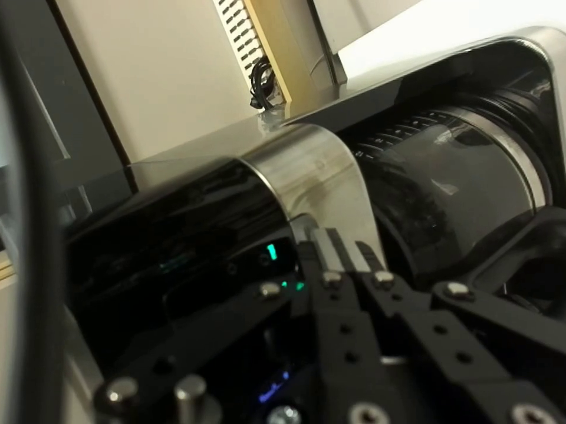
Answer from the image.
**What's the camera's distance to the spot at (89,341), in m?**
Roughly 0.129 m.

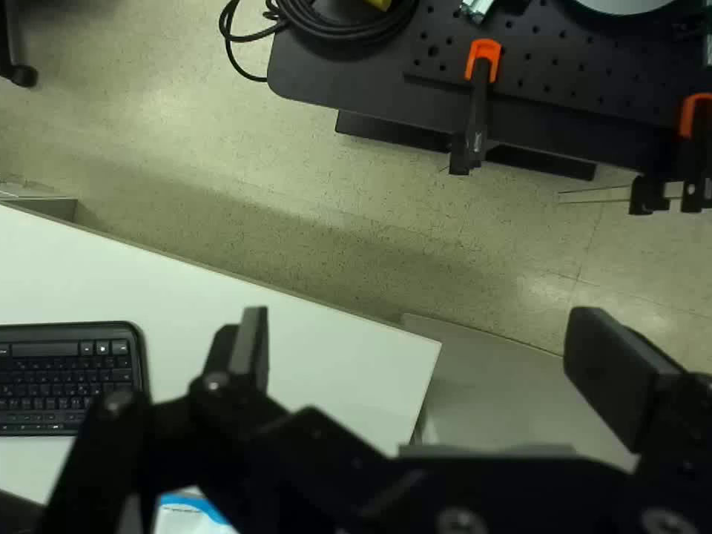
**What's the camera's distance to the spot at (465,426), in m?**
Roughly 0.796 m.

